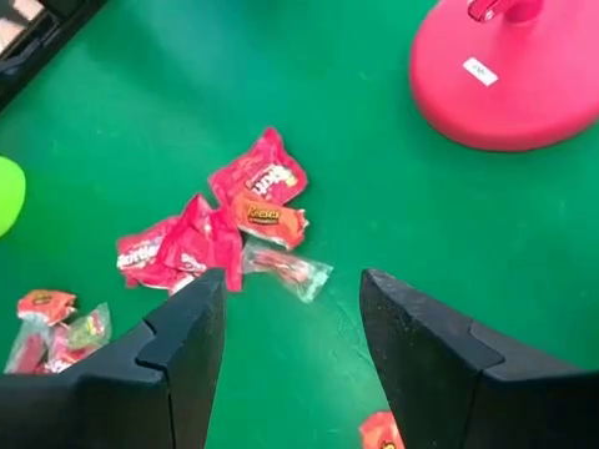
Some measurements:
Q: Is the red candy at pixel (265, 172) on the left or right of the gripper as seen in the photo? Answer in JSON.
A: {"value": "left"}
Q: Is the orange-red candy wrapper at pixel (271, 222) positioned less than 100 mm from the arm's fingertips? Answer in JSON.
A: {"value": false}
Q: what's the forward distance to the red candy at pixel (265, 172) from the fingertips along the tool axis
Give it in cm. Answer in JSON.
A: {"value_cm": 26.1}
